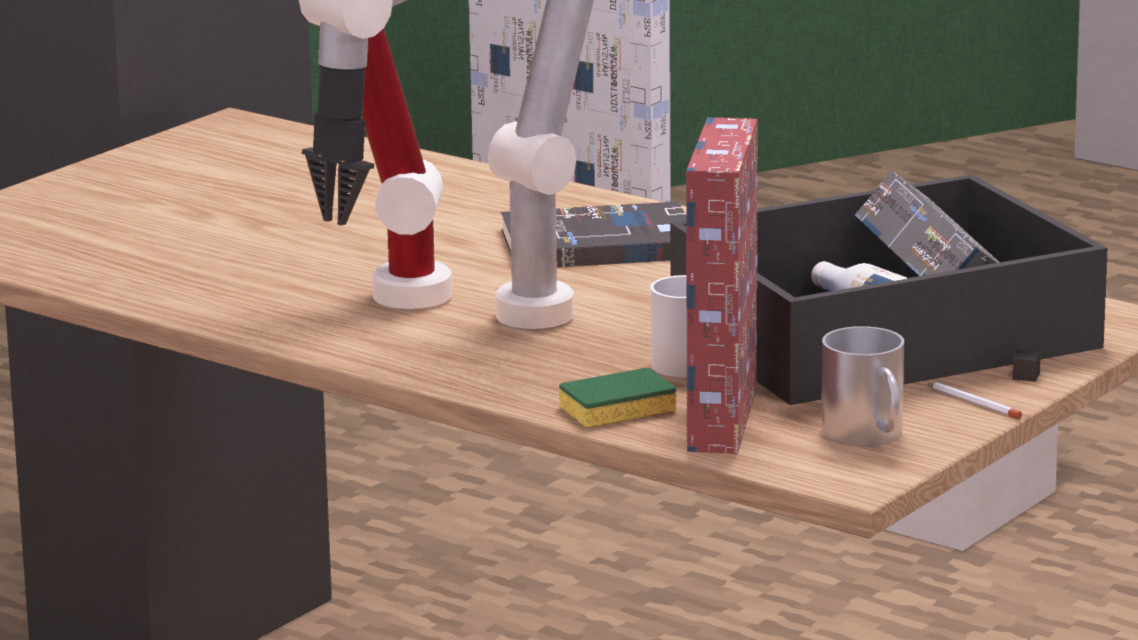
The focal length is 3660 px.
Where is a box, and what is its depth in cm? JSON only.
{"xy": [721, 284], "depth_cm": 380.0}
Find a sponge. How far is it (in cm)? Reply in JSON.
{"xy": [617, 397], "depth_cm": 394.4}
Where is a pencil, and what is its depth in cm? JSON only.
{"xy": [976, 400], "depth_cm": 397.9}
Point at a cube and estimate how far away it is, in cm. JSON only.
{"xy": [1026, 365], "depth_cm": 404.4}
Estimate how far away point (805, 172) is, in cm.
754.8
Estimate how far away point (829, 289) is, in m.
4.241
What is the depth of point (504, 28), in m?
6.391
